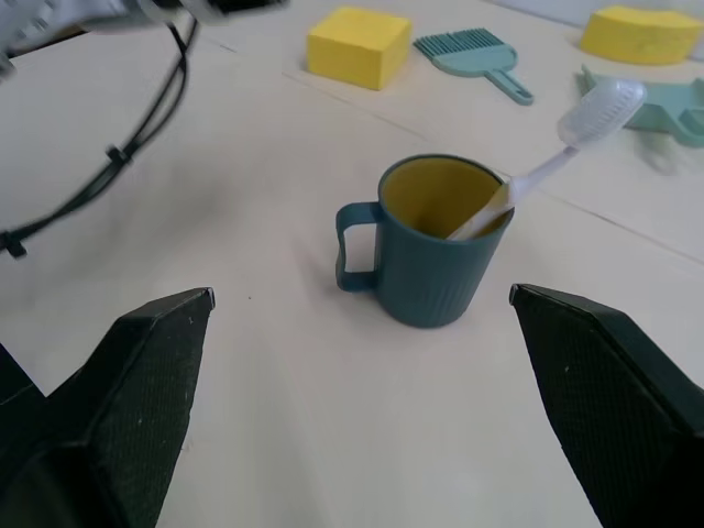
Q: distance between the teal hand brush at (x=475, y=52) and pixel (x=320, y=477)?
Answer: 56.1 centimeters
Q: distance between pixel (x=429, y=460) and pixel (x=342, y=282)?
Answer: 12.4 centimeters
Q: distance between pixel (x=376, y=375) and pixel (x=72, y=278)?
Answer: 23.9 centimeters
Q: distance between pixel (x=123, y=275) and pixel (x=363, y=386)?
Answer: 20.0 centimeters
